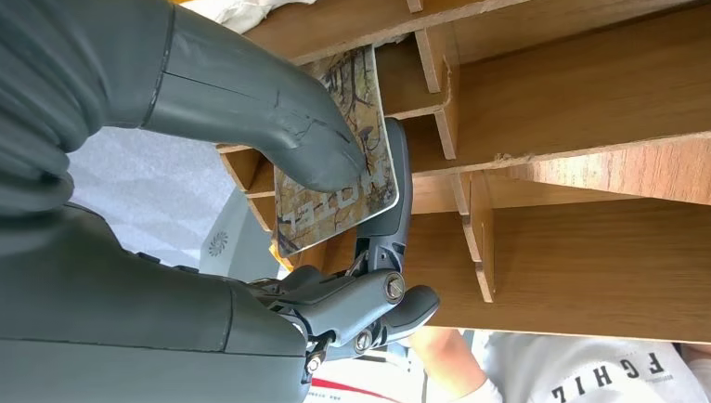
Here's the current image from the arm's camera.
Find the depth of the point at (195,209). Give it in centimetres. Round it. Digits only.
254
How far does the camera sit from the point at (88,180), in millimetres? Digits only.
2385
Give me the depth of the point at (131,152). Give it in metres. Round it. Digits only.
2.01
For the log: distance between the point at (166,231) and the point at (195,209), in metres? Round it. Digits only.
0.67
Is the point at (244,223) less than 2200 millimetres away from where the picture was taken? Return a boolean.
True
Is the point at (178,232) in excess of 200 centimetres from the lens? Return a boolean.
True
